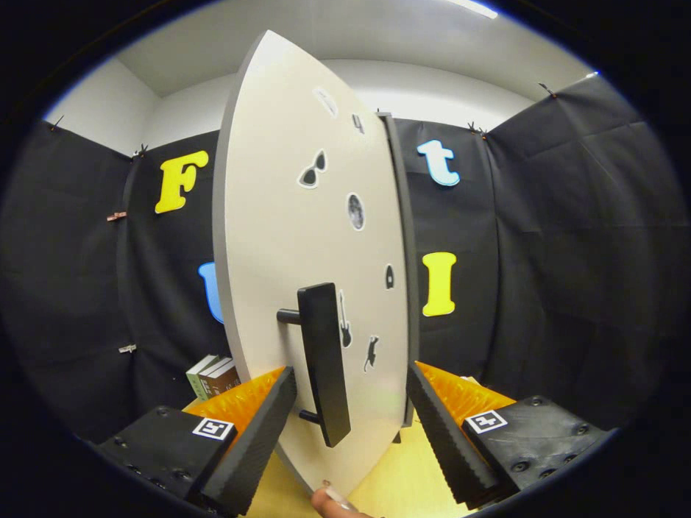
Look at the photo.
From the viewpoint of this photo, the spot at pixel (x=182, y=397) is 84.3cm away.
The actual distance between the spot at pixel (x=465, y=332) and the spot at pixel (x=182, y=397) is close to 153.3cm.
The straight-line distance between the spot at pixel (x=408, y=431) and the spot at pixel (x=502, y=239) is 105.7cm.
Looking at the spot at pixel (x=502, y=239) and the spot at pixel (x=145, y=285), what sits nearer the lens is the spot at pixel (x=145, y=285).
The spot at pixel (x=213, y=412) appears at a camera distance of 7.7cm.
Looking at the spot at pixel (x=467, y=268) and the spot at pixel (x=408, y=431), the one further back is the spot at pixel (x=467, y=268).
